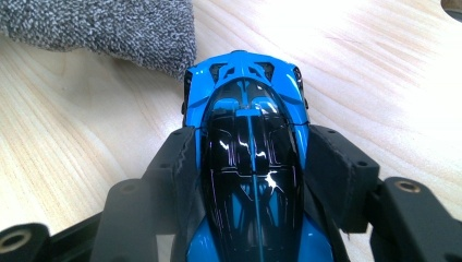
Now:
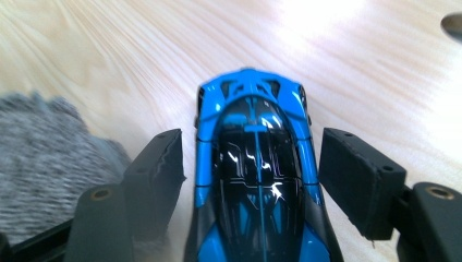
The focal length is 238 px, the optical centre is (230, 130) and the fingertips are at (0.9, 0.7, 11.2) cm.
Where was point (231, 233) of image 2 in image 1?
[223, 227]
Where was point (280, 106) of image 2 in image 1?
[274, 89]
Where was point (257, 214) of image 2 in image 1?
[252, 206]
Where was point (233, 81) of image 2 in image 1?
[223, 64]
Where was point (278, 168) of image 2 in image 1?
[274, 155]
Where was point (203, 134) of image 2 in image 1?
[191, 121]
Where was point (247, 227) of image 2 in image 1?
[241, 220]
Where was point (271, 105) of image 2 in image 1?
[265, 88]
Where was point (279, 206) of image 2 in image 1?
[276, 197]
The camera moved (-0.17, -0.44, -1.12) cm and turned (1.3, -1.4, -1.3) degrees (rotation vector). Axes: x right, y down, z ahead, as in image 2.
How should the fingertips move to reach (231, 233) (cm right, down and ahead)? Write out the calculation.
In image 1: (223, 227)
Lens distortion: small
Corrected for the turn = (223, 227) rotated by (-1.3, 1.4, 1.3) degrees = (226, 233)
Parallax in x = 226 - 231 = -5 px, too small to triangulate
Depth by eye ≈ 10.0 cm
Right of the camera = (x - centre x) · depth / focal length = (231 - 230) · 10.0 / 238 = 0.0 cm
Down from the camera = (y - centre y) · depth / focal length = (233 - 130) · 10.0 / 238 = 4.3 cm
From the fingertips = (right, down, depth) - fingertips = (0.0, 4.3, 10.0) - (0.9, 0.7, 11.2) = (-0.9, 3.6, -1.2) cm
Between the fingers? no
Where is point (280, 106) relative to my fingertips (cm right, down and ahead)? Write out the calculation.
In image 1: (274, 89)
Lens distortion: small
Corrected for the turn = (274, 89) rotated by (-1.3, 1.4, 1.3) degrees = (281, 95)
Parallax in y = 95 - 106 = -11 px
Pixels from centre = 95 - 130 = -35 px
Depth = (focal length · move down - pixels from centre · move ahead) / parallax = (238 · (-0.44) - (-35) · (-1.12)) / (-11) = (-104.72 - 39.2) / (-11) = -143.92 / (-11) = 13.1 cm
Right of the camera = (x - centre x) · depth / focal length = (280 - 230) · 13.1 / 238 = 2.8 cm
Down from the camera = (y - centre y) · depth / focal length = (106 - 130) · 13.1 / 238 = -1.3 cm
From the fingertips = (right, down, depth) - fingertips = (2.8, -1.3, 13.1) - (0.9, 0.7, 11.2) = (1.9, -2.0, 1.9) cm
Between the fingers? no
